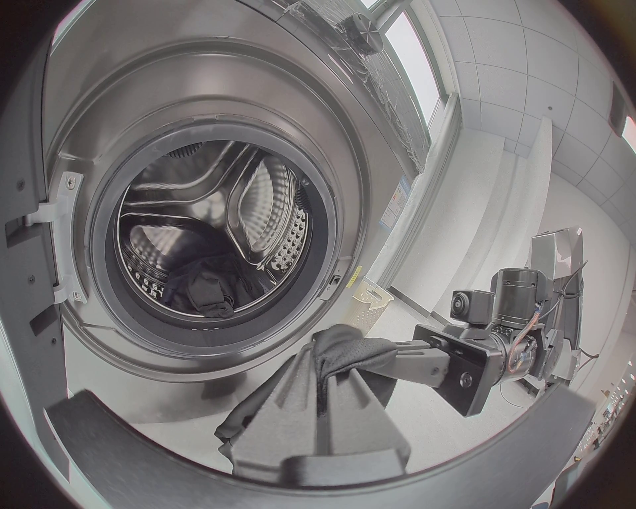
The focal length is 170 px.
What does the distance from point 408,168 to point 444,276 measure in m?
2.166

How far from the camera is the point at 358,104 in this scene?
0.170 metres

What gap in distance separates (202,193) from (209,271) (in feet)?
0.619

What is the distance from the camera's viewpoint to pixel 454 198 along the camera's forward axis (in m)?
1.814

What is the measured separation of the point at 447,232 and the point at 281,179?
7.386ft

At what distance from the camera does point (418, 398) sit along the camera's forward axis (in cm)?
64.9

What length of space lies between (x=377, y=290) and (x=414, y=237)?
1.473 meters

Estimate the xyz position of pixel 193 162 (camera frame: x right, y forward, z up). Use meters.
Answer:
(-0.280, 0.306, 0.206)

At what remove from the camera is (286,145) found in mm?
156

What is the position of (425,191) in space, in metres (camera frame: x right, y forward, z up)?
(1.207, 1.674, 0.705)

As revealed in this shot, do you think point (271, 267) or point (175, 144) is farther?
point (271, 267)

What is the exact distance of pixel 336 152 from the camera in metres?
0.201

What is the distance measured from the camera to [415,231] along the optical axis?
6.370 ft

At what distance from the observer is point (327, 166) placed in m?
0.204

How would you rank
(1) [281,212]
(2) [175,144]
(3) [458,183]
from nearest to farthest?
(2) [175,144] → (1) [281,212] → (3) [458,183]

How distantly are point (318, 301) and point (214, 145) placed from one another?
422mm

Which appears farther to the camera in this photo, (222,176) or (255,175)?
(255,175)

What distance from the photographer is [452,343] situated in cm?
10.6

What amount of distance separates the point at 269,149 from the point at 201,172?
294mm

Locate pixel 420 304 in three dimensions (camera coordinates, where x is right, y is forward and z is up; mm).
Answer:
(1358, 2007, -670)

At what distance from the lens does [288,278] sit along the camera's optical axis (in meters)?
0.355

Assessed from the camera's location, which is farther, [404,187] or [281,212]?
[281,212]

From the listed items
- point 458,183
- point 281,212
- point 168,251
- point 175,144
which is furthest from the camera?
point 458,183
